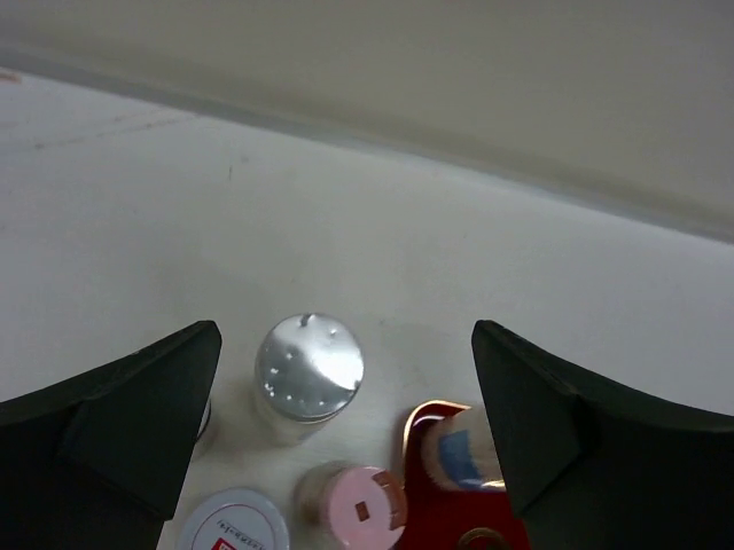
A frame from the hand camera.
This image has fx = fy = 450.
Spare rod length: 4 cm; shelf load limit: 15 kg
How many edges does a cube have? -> Twelve
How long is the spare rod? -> 4 cm
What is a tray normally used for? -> Holding or carrying things
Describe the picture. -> Between two dark gripper fingers, a silver-topped container, a pink-topped one and a white-lidded one stand on a white surface beside a red tray holding another container.
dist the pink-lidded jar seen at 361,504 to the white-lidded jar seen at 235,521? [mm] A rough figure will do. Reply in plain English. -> Just about 69 millimetres.
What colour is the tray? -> Red with a gold rim
